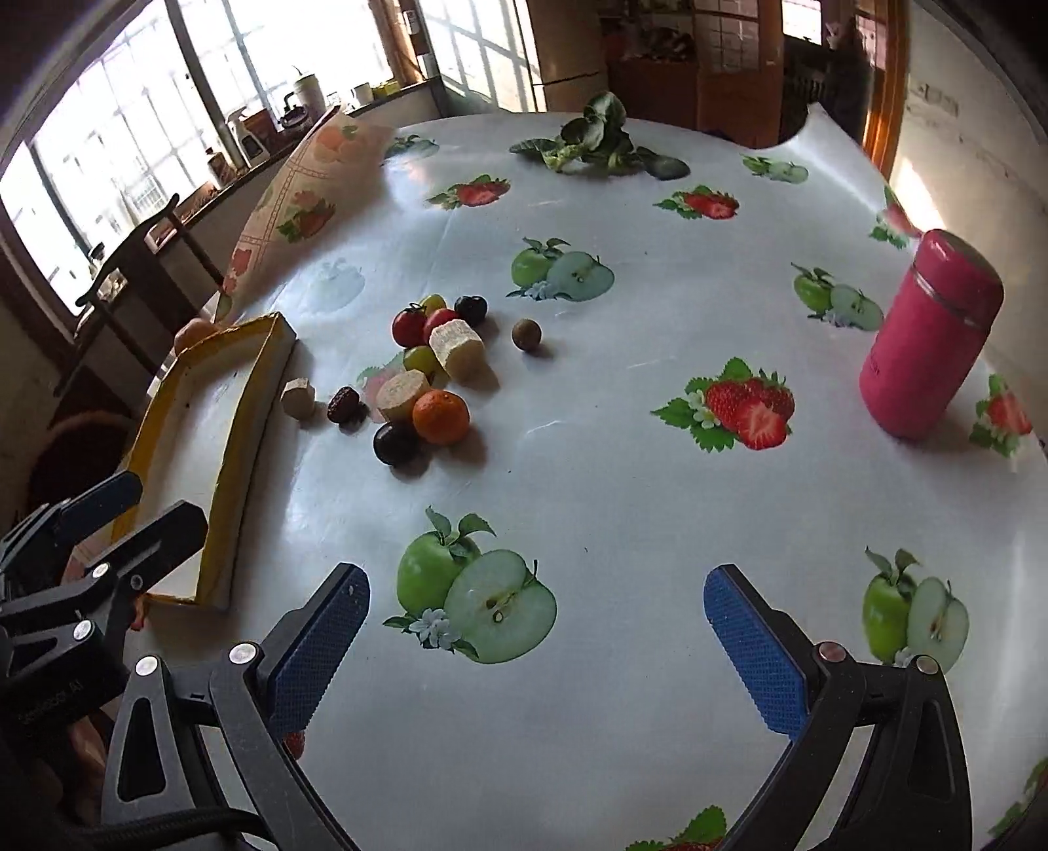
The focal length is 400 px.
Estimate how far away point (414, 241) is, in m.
0.377
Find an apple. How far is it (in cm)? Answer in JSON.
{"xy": [496, 604], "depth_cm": 19.4}
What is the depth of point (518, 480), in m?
0.234
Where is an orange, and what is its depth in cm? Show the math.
Location: (438, 415)
Edges: (412, 417), (469, 417)
Size in pixels = 469 - 412 = 57 px
Real size: about 3.6 cm
Distance from the camera = focal length * real size / size in pixels = 400 * 3.6 / 57 = 25.3 cm
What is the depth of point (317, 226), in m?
0.435
